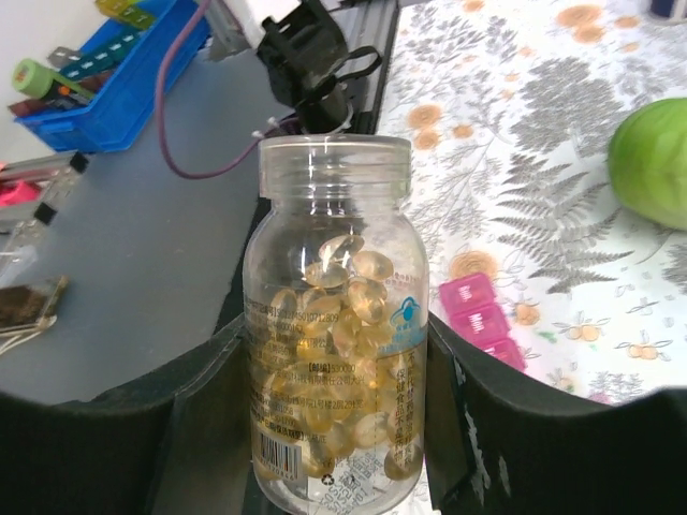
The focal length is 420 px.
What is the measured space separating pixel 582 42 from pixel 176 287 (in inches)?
20.81

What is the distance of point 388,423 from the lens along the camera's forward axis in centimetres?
10.1

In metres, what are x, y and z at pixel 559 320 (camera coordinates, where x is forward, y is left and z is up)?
(0.313, -0.161, -0.043)

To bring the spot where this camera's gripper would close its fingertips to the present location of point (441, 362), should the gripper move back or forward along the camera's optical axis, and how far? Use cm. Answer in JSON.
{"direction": "back", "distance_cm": 4.6}

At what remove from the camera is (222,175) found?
0.557 metres

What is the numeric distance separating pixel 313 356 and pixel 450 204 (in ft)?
1.103

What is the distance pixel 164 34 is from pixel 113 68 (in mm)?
107

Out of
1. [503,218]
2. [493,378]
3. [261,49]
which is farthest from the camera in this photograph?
[261,49]

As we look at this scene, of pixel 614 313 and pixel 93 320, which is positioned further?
pixel 93 320

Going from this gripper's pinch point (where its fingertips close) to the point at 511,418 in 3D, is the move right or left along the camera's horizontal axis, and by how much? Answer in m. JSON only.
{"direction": "right", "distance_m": 0.026}

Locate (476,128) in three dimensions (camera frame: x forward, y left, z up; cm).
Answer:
(44.8, -14.1, 14.3)

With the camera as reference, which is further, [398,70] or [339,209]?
[398,70]

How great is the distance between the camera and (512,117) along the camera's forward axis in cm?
43.8

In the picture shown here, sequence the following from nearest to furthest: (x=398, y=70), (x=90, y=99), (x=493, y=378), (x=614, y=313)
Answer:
1. (x=493, y=378)
2. (x=614, y=313)
3. (x=398, y=70)
4. (x=90, y=99)

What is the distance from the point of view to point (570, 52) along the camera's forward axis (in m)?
0.462

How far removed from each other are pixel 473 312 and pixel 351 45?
47.4 cm

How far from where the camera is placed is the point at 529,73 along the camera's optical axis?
464 mm

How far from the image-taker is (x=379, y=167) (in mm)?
96

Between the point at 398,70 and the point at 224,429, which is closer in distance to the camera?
the point at 224,429

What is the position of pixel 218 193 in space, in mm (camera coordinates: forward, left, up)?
(539, 160, 88)

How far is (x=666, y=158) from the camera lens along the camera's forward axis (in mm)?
266

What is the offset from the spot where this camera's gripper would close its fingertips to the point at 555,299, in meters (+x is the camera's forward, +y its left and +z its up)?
(0.174, -0.164, -0.010)

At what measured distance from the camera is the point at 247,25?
40.9 cm

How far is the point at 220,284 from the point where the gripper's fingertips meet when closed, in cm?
32.8

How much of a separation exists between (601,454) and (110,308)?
0.541m

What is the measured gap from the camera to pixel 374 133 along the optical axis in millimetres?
499

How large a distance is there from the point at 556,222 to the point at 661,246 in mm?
76
